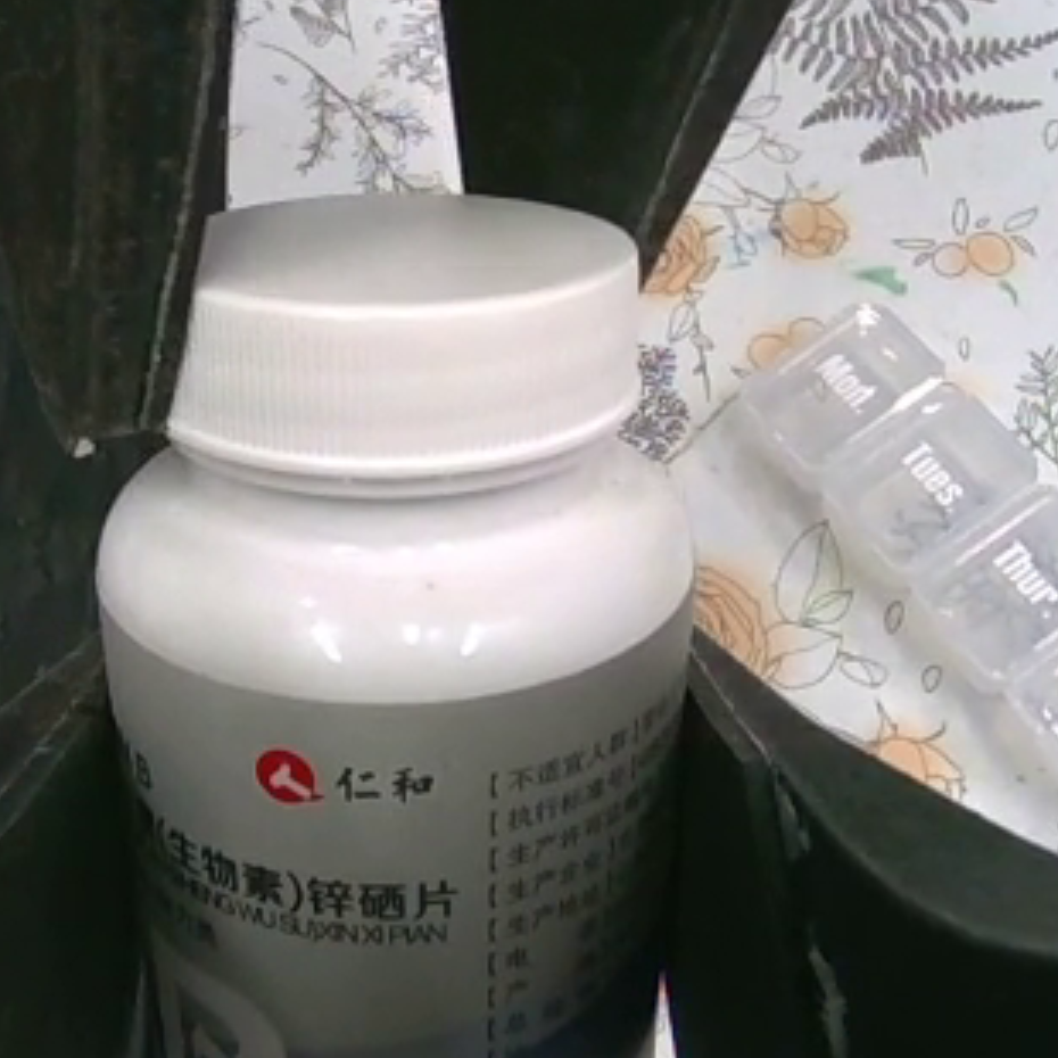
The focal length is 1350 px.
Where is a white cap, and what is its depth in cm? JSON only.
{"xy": [377, 336], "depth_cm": 9.0}
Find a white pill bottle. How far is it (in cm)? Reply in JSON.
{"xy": [401, 578], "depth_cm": 9.5}
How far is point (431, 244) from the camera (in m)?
0.104
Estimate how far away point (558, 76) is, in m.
0.116
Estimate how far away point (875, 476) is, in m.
0.286
